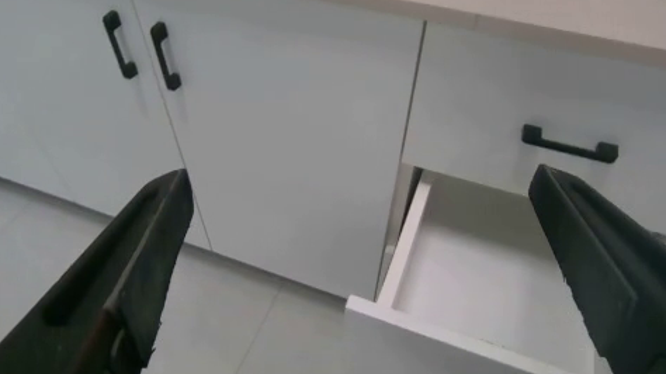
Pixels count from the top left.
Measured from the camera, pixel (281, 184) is 79.7cm away.
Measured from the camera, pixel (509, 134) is 56.8cm away.
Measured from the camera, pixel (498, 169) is 61.3cm away.
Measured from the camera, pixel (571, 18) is 47.1cm away.
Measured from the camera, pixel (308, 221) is 84.5cm away.
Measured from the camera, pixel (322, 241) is 87.4cm away.
